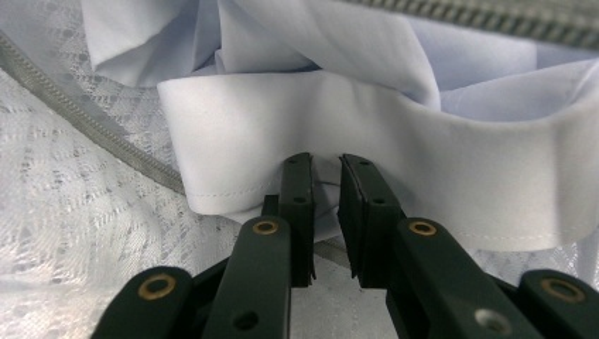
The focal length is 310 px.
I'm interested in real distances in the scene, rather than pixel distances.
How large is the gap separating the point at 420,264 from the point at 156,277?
48mm

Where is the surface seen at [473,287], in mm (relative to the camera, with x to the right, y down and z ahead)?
(29, 20, 51)

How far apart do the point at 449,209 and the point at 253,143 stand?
0.066 meters

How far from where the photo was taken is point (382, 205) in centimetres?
7.1

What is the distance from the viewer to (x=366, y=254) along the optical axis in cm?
7.5

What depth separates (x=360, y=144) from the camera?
3.82 inches

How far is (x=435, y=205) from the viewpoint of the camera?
0.089 metres

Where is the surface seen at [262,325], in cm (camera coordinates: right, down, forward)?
(-0.5, 2.3, 4.5)

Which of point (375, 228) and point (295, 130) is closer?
point (375, 228)

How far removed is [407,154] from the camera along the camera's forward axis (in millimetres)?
90

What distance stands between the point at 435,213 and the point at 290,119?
53 millimetres

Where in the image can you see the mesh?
[64,212]

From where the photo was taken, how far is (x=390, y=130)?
9.1cm

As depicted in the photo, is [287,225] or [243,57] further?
[243,57]

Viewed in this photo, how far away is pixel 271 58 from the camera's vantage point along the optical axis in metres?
0.097

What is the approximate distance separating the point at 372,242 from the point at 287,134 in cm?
4.5

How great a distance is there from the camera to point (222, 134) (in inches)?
4.43

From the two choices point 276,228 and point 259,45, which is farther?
point 259,45
